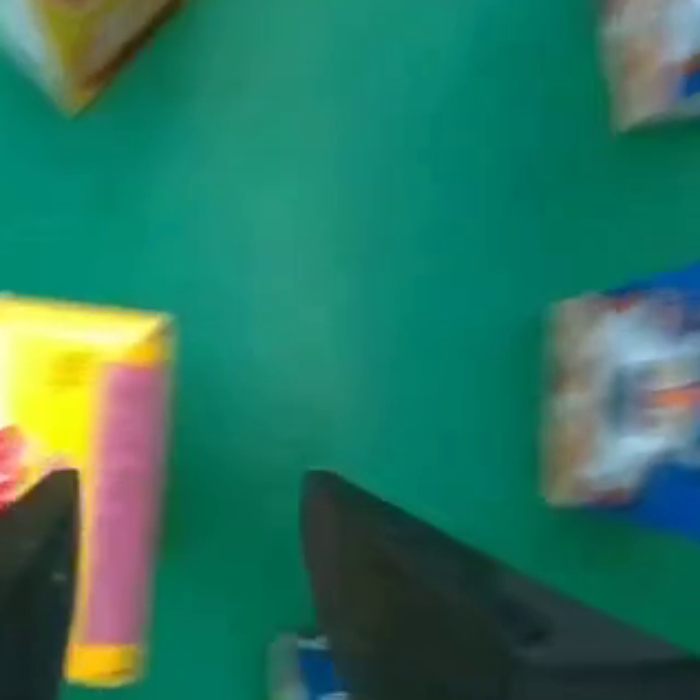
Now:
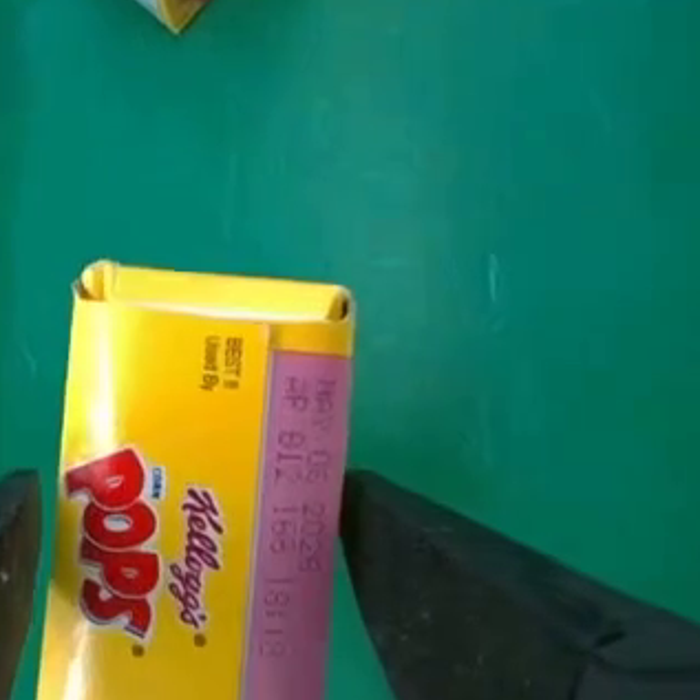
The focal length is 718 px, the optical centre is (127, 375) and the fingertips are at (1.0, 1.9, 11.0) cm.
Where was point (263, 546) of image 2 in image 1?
[100, 495]
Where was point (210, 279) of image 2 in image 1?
[75, 310]
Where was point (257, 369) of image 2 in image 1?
[94, 375]
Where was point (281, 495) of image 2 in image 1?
[113, 461]
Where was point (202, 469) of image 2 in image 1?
[55, 442]
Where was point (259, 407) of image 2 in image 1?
[96, 400]
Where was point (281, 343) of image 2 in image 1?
[111, 357]
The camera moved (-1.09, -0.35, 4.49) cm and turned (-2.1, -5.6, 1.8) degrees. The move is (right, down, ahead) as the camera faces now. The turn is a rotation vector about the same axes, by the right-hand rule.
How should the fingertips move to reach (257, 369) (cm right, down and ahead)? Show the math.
Match in image 1: (94, 375)
Lens distortion: small
With the camera's turn undone = (94, 375) rotated by (2.1, 5.6, -1.8) degrees = (164, 349)
Disparity in x = 164 − 257 = -93 px
Pixels from centre = 164 − 127 = 37 px
Depth = (focal length × move right − pixels from centre × move ahead) / disparity = (718 × (-1.09) − 37 × 4.49) / (-93) = (-782.62 − 166.13) / (-93) = -948.75 / (-93) = 10.2 cm
Right of the camera = (x − centre x) × depth / focal length = (257 − 127) × 10.2 / 718 = 1.8 cm
Down from the camera = (y − centre y) × depth / focal length = (369 − 375) × 10.2 / 718 = -0.1 cm
From the fingertips = (right, down, depth) − fingertips = (1.8, -0.1, 10.2) − (1.0, 1.9, 11.0) = (0.8, -2.0, -0.8) cm
Between the fingers? no
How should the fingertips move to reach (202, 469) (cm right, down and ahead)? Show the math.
Match in image 1: (55, 442)
Lens distortion: small
With the camera's turn undone = (55, 442) rotated by (2.1, 5.6, -1.8) degrees = (127, 416)
Disparity in x = 127 − 202 = -75 px
Pixels from centre = 127 − 127 = 0 px
Depth = (focal length × move right − pixels from centre × move ahead) / disparity = (718 × (-1.09) − 0 × 4.49) / (-75) = (-782.62 − 0) / (-75) = -782.62 / (-75) = 10.4 cm
Right of the camera = (x − centre x) × depth / focal length = (202 − 127) × 10.4 / 718 = 1.1 cm
Down from the camera = (y − centre y) × depth / focal length = (469 − 375) × 10.4 / 718 = 1.4 cm
From the fingertips = (right, down, depth) − fingertips = (1.1, 1.4, 10.4) − (1.0, 1.9, 11.0) = (0.1, -0.5, -0.6) cm
Between the fingers? yes
